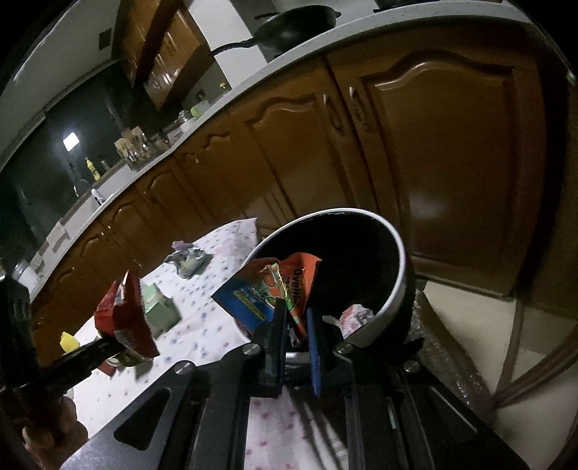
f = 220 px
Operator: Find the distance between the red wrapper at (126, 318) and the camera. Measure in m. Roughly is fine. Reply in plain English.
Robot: The camera is separated from the red wrapper at (126, 318) by 0.13 m.
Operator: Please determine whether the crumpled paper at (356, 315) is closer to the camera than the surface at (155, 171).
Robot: Yes.
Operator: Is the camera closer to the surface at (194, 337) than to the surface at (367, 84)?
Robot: Yes.
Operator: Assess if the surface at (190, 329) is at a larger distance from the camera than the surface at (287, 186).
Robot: No.
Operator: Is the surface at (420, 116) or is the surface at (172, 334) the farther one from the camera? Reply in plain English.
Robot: Comparing the surface at (420, 116) with the surface at (172, 334), the object at greater depth is the surface at (420, 116).
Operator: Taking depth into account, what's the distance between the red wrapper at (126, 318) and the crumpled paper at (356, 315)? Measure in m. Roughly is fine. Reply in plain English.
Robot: The distance separating the red wrapper at (126, 318) and the crumpled paper at (356, 315) is roughly 0.30 m.
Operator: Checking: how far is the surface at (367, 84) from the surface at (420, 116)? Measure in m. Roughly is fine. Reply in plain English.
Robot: The real-world distance between the surface at (367, 84) and the surface at (420, 116) is approximately 0.13 m.
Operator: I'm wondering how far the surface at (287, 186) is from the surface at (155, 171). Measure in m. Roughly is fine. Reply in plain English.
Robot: The direct distance between the surface at (155, 171) and the surface at (287, 186) works out to 1.09 m.
